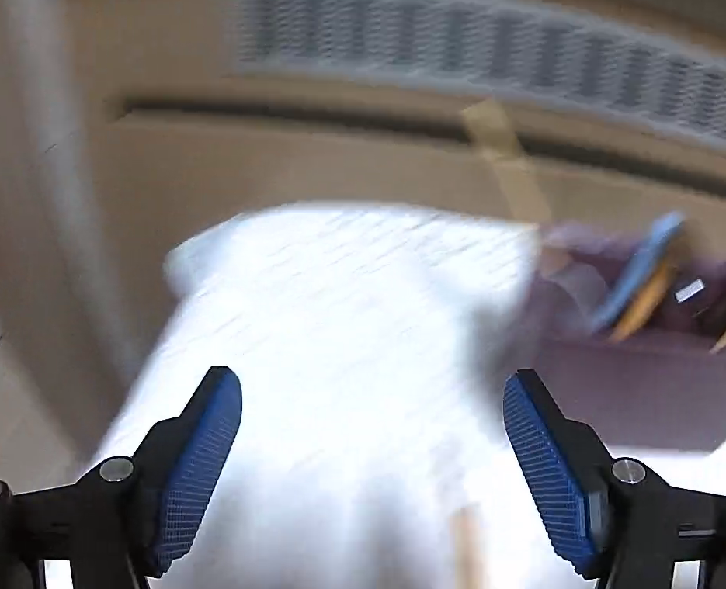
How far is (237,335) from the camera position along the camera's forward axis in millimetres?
291

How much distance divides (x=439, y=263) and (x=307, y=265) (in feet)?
0.332

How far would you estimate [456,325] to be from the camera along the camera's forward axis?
1.032 ft

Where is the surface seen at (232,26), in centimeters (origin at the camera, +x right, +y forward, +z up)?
(-10.9, 33.9, 21.8)

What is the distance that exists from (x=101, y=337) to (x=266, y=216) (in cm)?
30.6

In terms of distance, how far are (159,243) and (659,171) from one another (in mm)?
505

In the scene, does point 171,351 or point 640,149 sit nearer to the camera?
point 171,351

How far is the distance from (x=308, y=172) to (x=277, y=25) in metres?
0.133

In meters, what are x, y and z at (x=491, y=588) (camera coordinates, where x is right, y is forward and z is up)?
(0.055, 0.178, -0.132)

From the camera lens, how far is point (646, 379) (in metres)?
0.213

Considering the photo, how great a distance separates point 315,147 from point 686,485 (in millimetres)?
377

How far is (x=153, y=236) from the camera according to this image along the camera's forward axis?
0.486 m

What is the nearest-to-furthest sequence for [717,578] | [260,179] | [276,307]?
[717,578]
[276,307]
[260,179]

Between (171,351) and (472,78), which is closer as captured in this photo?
(171,351)

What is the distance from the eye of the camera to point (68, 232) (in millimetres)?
439

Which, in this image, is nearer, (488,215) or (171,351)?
(171,351)

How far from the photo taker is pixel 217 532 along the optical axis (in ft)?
0.629

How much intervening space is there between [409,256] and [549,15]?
21.7cm

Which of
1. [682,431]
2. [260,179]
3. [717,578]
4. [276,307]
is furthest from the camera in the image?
[260,179]

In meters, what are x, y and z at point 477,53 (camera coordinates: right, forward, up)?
(0.087, 0.321, 0.181)

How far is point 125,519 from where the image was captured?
0.217ft

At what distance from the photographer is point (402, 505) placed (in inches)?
8.36

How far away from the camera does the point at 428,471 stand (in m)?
0.228
